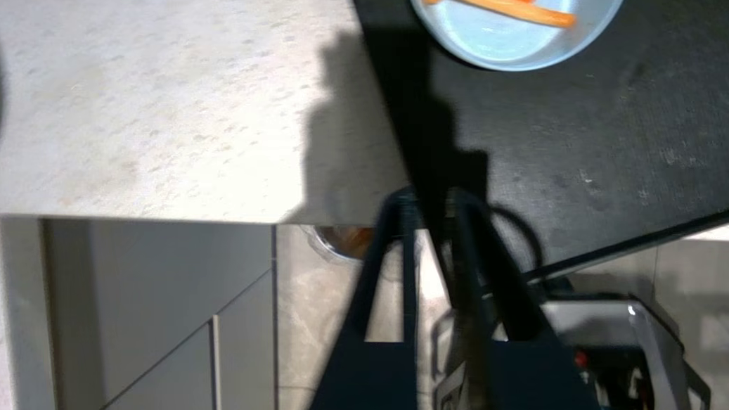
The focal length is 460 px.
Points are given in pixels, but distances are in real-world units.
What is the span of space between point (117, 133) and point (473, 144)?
0.813 feet

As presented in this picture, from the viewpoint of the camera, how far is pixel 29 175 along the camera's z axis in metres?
0.343

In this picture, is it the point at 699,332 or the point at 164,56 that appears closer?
the point at 164,56

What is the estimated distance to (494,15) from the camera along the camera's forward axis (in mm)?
278

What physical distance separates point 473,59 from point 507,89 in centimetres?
4.4

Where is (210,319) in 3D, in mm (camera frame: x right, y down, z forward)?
(-258, 194, 782)

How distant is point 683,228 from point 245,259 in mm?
820

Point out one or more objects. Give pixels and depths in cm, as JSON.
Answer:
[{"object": "dish", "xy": [518, 23], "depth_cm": 27.7}]

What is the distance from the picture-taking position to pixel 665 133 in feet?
0.971

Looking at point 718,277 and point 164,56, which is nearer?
point 164,56

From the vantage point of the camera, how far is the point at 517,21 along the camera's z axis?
0.277 m

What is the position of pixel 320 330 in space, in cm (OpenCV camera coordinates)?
(-11.4, 33.3, 121.3)

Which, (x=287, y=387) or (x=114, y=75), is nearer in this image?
(x=114, y=75)

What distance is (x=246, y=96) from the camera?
1.061ft

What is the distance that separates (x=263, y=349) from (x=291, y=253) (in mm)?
244

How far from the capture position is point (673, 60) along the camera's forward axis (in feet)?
0.953

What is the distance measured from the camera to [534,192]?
1.012ft

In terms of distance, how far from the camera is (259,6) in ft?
1.036
